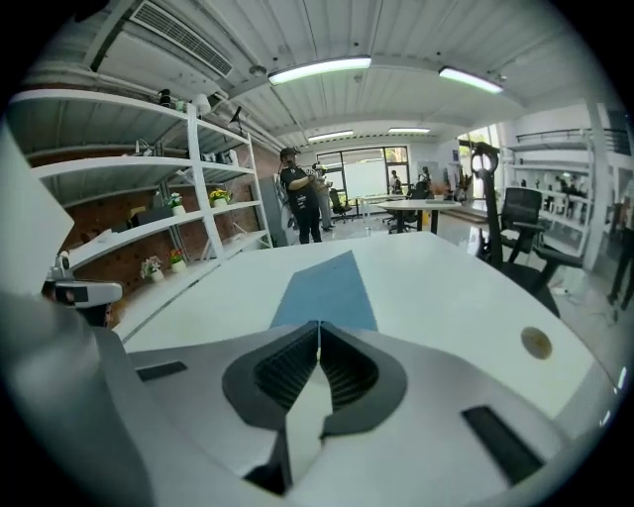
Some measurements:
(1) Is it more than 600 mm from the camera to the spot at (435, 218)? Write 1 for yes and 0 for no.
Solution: 1
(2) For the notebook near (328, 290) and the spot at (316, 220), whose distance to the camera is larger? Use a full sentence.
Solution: Of the pair the notebook near (328, 290) and the spot at (316, 220), the one farther out is the spot at (316, 220).
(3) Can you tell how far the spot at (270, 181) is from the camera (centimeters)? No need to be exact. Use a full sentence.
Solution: In this image, the depth of the spot at (270, 181) is roughly 259 cm.
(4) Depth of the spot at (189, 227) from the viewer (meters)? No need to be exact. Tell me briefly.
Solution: The spot at (189, 227) sits 1.43 m from the camera.
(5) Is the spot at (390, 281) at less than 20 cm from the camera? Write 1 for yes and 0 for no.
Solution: 0
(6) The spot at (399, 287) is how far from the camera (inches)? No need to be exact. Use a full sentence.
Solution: The distance from the camera to the spot at (399, 287) is 10 in.
